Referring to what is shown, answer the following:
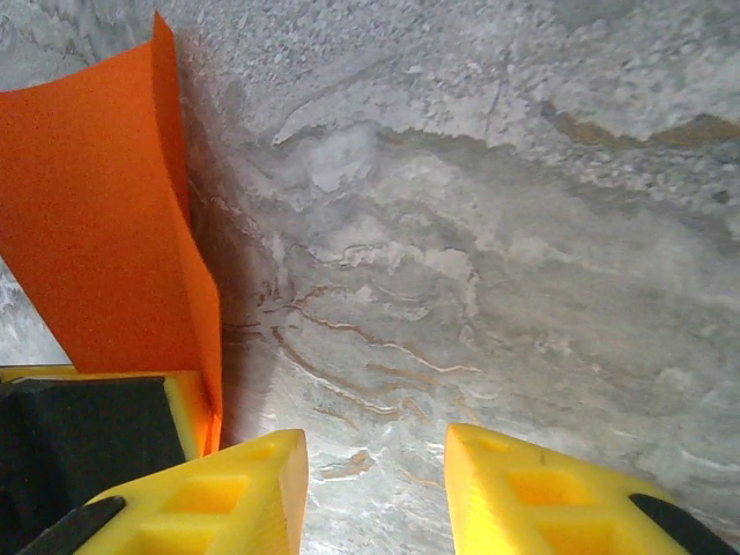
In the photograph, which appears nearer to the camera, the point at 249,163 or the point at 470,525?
the point at 470,525

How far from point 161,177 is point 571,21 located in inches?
5.63

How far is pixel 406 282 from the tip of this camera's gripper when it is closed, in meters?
0.04

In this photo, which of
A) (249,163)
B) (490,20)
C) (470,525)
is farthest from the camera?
(249,163)

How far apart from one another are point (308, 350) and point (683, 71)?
11.5 centimetres

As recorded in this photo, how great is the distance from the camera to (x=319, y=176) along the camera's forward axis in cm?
13.0

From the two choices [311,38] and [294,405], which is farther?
[294,405]

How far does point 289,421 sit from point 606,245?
0.11 metres

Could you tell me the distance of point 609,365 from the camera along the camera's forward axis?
91mm

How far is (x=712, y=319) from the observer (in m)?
0.08

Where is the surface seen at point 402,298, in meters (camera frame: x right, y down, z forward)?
(0.008, 0.005, 0.119)

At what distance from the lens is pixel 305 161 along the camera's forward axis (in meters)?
0.13

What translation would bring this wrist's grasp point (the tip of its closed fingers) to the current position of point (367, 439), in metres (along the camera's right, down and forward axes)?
(-0.002, 0.012, 0.040)

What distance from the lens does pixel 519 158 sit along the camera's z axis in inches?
3.77

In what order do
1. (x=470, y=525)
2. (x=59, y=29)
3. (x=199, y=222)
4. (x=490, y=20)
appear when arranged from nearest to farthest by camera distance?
(x=470, y=525) → (x=490, y=20) → (x=199, y=222) → (x=59, y=29)

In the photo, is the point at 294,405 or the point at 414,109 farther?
the point at 294,405

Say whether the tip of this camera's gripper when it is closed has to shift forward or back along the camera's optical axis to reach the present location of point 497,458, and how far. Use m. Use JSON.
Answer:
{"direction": "back", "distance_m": 0.018}

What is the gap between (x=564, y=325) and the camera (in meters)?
0.10

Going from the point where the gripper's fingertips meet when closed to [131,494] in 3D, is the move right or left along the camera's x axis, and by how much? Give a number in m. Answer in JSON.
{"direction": "left", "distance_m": 0.037}

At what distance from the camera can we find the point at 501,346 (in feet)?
0.34

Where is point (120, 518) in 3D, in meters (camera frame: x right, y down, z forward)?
(-0.034, 0.033, 0.060)

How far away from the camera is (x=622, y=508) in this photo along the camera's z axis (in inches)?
2.37

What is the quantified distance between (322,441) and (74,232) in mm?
128

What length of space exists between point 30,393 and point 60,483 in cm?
2.7

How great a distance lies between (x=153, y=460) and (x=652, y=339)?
13.9 centimetres

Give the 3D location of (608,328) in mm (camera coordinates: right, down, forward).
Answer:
(48, 10, 90)

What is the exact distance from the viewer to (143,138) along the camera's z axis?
0.551 feet
